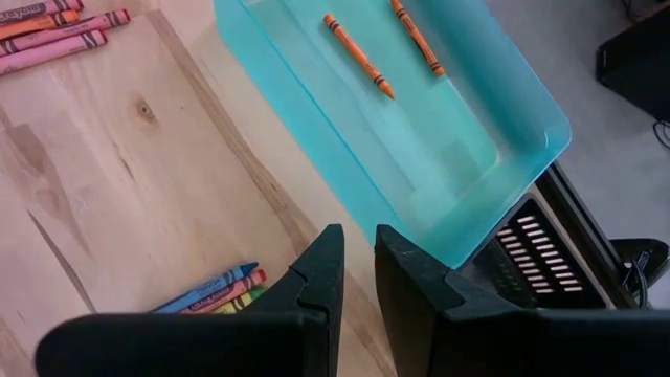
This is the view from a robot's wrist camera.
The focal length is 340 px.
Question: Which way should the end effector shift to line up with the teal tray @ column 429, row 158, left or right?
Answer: right

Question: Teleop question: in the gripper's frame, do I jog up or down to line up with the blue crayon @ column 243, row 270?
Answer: down

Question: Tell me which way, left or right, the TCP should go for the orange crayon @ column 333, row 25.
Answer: left

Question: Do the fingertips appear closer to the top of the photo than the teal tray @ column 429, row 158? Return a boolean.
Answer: False

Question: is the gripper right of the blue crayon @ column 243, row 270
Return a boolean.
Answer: True

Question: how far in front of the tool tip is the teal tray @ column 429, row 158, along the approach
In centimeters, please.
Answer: 19.4

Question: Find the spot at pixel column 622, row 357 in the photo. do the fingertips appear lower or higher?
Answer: Higher

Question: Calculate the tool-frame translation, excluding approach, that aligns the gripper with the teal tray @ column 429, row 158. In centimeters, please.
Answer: right by 7.4 and down by 2.7

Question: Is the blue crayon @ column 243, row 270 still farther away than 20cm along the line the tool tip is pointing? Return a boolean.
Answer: False

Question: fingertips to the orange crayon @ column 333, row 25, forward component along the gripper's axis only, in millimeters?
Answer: 223

